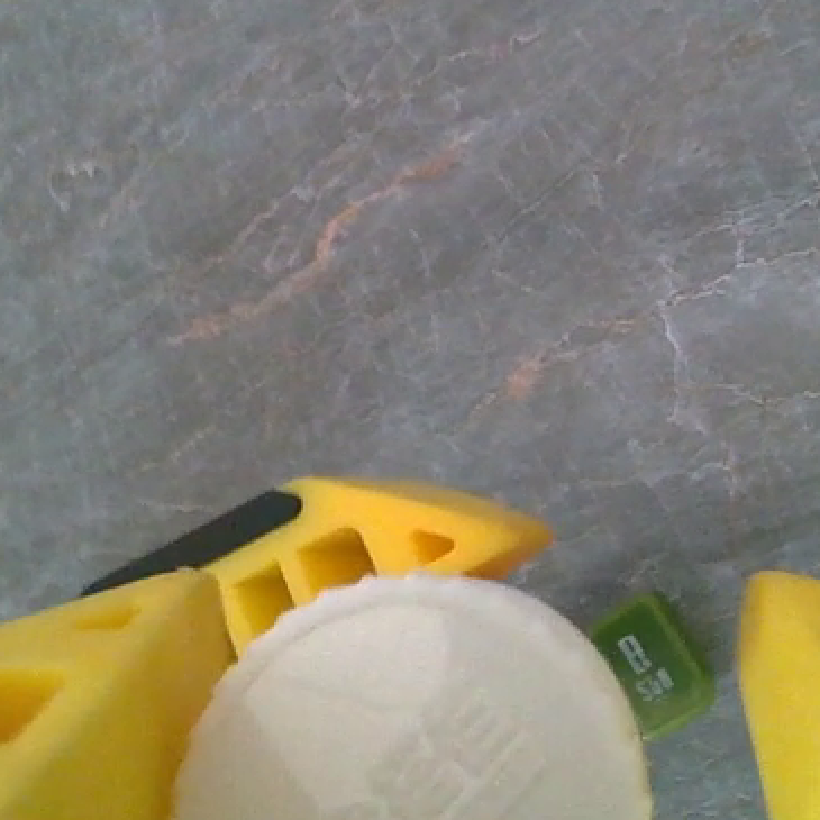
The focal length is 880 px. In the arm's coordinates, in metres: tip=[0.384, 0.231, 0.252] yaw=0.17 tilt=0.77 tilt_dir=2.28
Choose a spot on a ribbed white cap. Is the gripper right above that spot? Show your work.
Ribbed white cap: pixel (416, 708)
Where the gripper would land: (484, 615)
Error right in the image ≈ 0.000 m
Error up in the image ≈ -0.006 m
Image right, in the arm's axes = (cos(yaw), sin(yaw)) = (cos(0.17), sin(0.17)) = (0.986, 0.169)
Image up, in the arm's axes = (-sin(yaw), cos(yaw)) = (-0.169, 0.986)
Move = error right × image right + error up × image up = 0.000 × (0.986, 0.169) + (-0.006) × (-0.169, 0.986) = (0.001, -0.006) m
Target = tip + move = (0.384, 0.231) + (0.001, -0.006) = (0.385, 0.225) m
Length of the move = √(0.001² + (-0.006)²) = 0.006 m
Lined up (within 0.02 m)? 0.006 < 0.02, so yes
